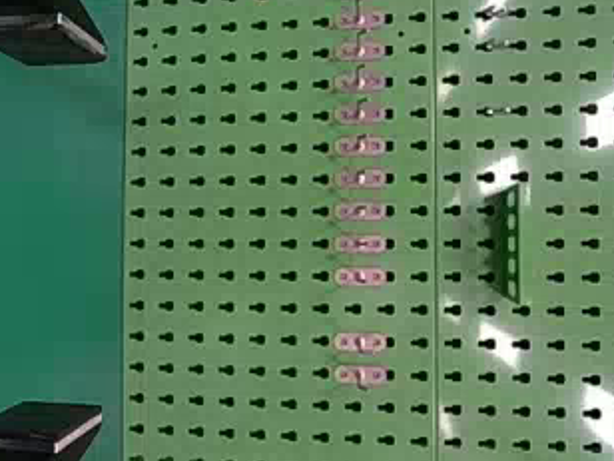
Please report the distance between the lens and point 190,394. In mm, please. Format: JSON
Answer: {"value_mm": 692}
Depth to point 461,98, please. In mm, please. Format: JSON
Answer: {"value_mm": 648}
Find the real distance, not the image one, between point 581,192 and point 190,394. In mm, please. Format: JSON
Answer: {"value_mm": 677}
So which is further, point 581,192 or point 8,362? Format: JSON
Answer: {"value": "point 581,192"}
